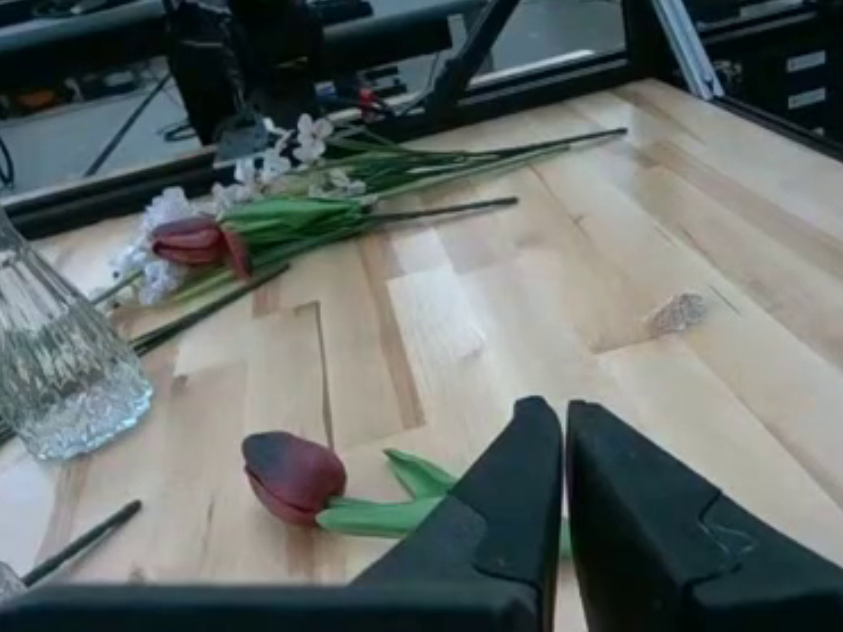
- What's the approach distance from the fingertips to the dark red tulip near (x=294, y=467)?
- 15.8 centimetres
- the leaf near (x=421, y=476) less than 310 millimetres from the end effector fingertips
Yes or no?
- Yes
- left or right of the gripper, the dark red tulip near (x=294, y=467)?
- Left
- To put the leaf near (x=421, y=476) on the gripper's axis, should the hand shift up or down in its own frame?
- Down
